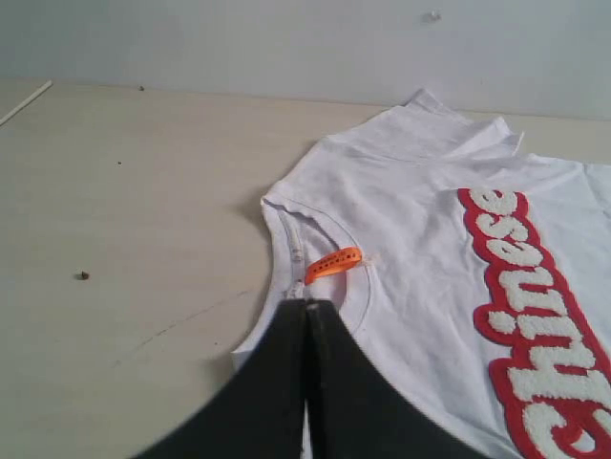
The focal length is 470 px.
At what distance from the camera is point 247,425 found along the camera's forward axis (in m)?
0.066

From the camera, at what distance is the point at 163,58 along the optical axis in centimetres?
63.6

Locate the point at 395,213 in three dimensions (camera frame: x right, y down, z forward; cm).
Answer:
(8.9, 0.5, 45.5)

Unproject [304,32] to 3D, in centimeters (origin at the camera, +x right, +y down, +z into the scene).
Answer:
(0.0, -22.5, 60.3)

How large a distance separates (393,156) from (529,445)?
0.339 meters

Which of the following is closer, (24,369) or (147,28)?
(24,369)

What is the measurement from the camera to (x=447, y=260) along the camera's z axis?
0.400 metres

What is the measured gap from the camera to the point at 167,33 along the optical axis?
0.612 m

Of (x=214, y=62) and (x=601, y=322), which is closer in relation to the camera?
(x=601, y=322)

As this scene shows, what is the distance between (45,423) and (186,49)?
19.15 inches

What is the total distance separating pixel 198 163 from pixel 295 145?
117 mm

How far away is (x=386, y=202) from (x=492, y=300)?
145 mm

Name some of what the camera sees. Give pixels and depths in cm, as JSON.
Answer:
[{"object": "collar", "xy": [293, 237], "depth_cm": 41.4}, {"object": "orange tag", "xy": [333, 263], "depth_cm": 36.9}]

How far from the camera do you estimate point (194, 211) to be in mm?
439

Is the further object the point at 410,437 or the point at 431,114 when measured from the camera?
the point at 431,114

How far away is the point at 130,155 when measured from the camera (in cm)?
51.7

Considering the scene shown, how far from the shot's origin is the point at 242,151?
539mm

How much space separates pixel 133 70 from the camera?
2.130 feet
